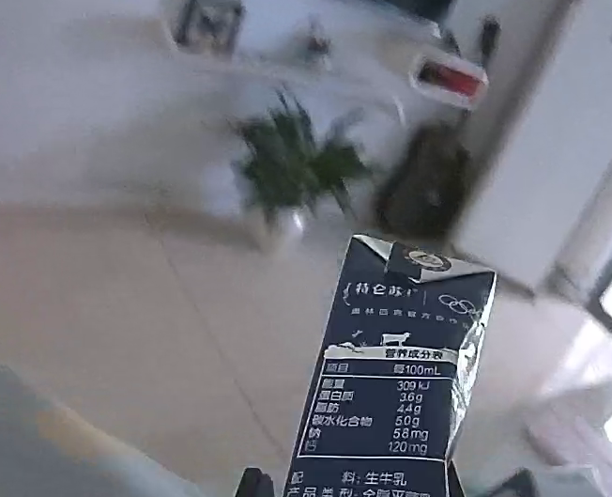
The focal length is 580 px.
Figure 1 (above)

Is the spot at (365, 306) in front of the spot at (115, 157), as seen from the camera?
Yep
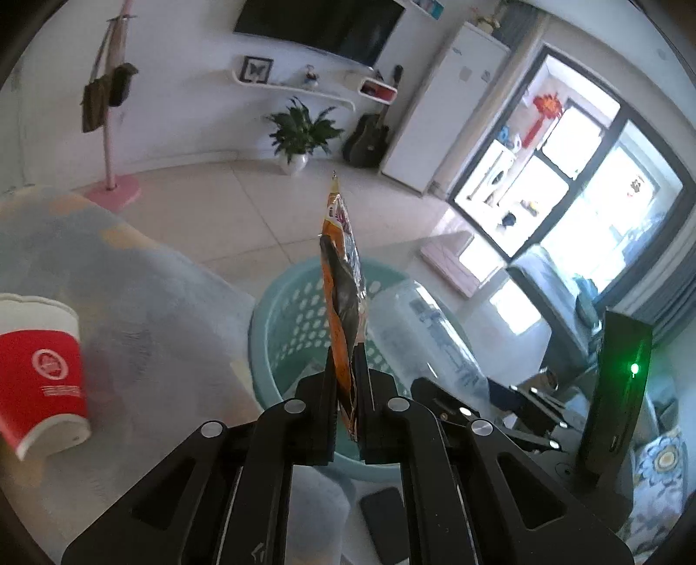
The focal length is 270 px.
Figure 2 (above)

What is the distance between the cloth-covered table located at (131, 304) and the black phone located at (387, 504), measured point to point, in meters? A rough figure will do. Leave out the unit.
0.4
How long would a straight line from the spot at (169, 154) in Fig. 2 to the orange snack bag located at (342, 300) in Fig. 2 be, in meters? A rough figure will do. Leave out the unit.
1.8
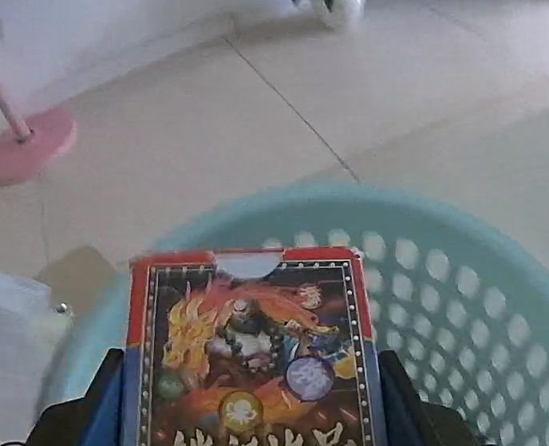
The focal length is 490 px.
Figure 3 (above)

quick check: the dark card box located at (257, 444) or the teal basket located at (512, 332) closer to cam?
dark card box
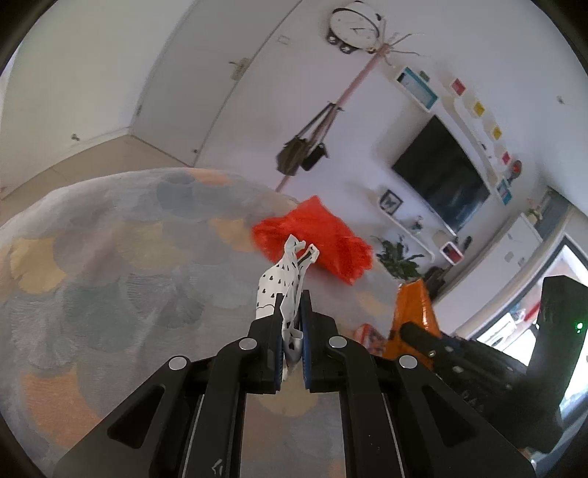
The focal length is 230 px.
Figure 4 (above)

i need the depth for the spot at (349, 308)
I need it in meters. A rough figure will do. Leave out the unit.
0.3
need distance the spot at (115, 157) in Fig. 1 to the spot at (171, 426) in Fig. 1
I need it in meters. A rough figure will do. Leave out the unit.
0.9
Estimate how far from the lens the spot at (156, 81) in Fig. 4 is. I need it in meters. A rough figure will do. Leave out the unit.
1.3
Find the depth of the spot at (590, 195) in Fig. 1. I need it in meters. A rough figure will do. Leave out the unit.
2.2
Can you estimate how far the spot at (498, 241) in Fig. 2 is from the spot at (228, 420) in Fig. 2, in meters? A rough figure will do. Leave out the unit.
2.9
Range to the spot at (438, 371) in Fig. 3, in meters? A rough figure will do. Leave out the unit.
0.3
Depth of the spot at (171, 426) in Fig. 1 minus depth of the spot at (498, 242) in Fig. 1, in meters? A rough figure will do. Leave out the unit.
-1.2
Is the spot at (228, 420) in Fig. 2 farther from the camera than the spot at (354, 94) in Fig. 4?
Nope
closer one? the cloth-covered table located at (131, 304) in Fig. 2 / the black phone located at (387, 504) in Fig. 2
cloth-covered table
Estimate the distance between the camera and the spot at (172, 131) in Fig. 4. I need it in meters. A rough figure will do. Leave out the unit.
1.5
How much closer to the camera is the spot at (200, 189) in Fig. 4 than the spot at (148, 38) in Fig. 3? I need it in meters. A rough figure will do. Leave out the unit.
1.4
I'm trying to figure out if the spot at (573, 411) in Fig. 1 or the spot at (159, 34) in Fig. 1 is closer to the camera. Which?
spot at (573, 411) in Fig. 1
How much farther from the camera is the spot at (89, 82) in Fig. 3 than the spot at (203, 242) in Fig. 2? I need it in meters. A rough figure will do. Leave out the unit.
0.6
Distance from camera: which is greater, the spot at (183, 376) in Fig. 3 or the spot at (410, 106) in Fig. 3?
spot at (410, 106) in Fig. 3
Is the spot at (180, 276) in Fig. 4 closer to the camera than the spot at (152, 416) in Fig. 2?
Nope
